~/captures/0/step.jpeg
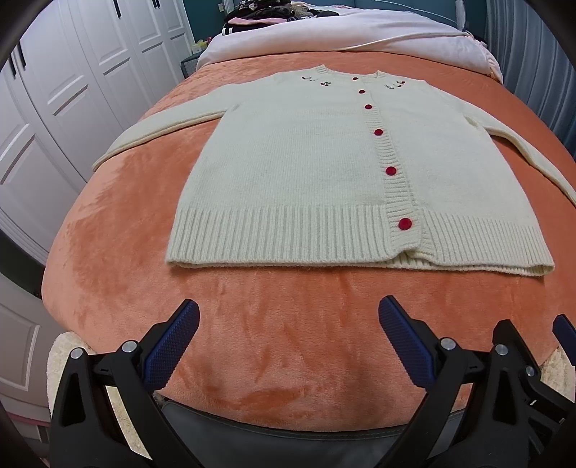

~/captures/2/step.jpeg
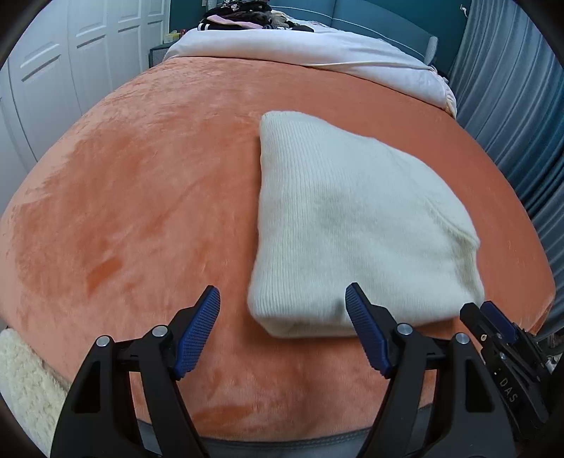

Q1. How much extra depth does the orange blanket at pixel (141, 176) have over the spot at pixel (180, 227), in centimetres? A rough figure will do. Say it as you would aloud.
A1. three centimetres

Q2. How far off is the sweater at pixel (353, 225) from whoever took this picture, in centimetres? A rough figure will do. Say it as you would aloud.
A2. sixteen centimetres

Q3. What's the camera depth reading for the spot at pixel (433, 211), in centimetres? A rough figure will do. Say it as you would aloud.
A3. nineteen centimetres

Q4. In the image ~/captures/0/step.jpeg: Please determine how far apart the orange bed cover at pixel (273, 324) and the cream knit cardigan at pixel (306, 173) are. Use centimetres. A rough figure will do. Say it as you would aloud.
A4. seventeen centimetres

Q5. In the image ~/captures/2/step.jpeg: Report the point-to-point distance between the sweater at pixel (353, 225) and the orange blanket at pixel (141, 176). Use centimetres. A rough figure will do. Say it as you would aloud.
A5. twenty-five centimetres

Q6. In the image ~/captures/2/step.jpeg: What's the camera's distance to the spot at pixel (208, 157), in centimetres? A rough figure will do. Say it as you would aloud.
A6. twenty-seven centimetres

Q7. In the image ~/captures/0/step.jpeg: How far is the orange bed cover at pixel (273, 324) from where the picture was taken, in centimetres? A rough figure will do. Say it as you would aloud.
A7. seventeen centimetres

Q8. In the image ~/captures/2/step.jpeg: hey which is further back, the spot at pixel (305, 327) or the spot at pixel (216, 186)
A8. the spot at pixel (216, 186)

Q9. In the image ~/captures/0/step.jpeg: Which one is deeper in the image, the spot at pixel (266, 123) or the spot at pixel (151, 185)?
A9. the spot at pixel (266, 123)

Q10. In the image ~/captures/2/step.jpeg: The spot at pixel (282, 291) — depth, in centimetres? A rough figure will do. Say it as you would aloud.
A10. twelve centimetres

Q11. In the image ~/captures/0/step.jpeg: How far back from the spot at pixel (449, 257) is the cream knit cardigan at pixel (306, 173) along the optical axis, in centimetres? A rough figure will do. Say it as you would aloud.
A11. eight centimetres

